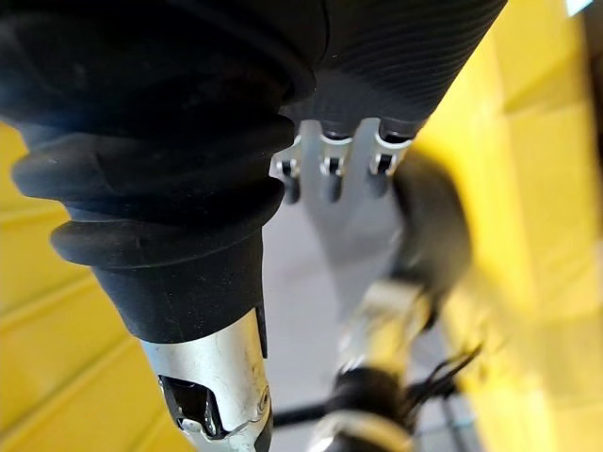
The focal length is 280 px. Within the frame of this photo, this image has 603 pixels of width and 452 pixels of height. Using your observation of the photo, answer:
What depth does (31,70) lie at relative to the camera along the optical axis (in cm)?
3.8

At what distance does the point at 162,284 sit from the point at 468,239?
1.022 ft

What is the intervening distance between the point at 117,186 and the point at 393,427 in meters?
0.28

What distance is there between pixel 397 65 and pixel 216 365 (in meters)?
0.09

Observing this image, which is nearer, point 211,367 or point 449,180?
point 211,367

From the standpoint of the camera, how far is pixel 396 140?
5.94 inches

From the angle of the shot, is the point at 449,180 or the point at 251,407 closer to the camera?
the point at 251,407

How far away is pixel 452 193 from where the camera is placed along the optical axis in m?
0.30

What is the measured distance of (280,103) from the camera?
0.210 feet

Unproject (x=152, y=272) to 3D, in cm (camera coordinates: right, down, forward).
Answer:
(-3.1, 0.8, 6.3)

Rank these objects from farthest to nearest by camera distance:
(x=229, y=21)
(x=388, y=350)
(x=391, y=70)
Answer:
(x=388, y=350) → (x=391, y=70) → (x=229, y=21)

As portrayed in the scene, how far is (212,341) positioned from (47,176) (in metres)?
0.05

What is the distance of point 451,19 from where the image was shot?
60 millimetres

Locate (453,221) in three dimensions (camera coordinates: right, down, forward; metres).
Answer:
(0.159, -0.016, 0.285)

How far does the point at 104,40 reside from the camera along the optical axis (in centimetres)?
3.8

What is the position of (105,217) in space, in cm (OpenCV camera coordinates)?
(-3.8, -0.4, 5.7)

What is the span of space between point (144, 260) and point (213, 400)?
2.01 inches

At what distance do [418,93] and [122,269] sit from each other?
9.2 cm

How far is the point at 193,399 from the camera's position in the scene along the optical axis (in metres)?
0.08

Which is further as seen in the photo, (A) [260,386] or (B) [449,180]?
(B) [449,180]

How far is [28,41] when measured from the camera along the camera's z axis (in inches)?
1.43

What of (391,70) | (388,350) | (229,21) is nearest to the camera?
(229,21)

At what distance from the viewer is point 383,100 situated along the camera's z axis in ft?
0.28
